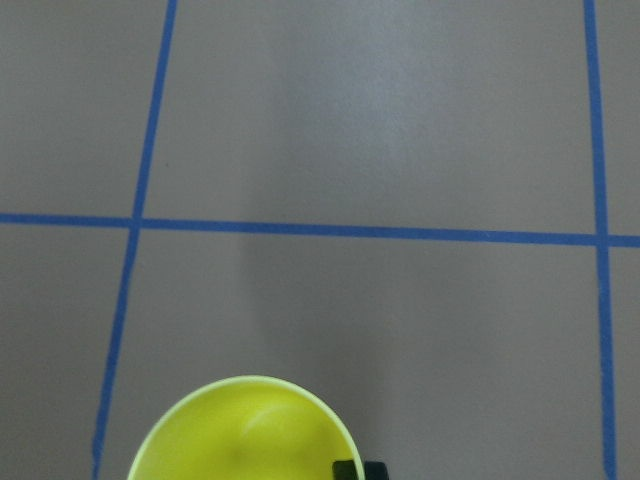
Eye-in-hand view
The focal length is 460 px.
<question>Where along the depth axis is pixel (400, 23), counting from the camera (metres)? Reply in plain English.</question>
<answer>Seen from the camera, pixel (400, 23) lies at a depth of 0.397 metres.</answer>
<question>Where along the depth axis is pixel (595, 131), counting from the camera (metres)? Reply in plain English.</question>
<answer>Seen from the camera, pixel (595, 131) lies at a depth of 0.374 metres.</answer>
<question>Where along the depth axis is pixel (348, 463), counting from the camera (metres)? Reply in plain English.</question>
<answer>Seen from the camera, pixel (348, 463) lies at a depth of 0.175 metres.</answer>
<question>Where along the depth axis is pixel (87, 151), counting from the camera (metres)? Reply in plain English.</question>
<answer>Seen from the camera, pixel (87, 151) lies at a depth of 0.403 metres.</answer>
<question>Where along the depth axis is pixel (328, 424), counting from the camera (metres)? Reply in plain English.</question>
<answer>Seen from the camera, pixel (328, 424) lies at a depth of 0.206 metres.</answer>
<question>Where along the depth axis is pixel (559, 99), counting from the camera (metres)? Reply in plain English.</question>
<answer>Seen from the camera, pixel (559, 99) lies at a depth of 0.379 metres.</answer>
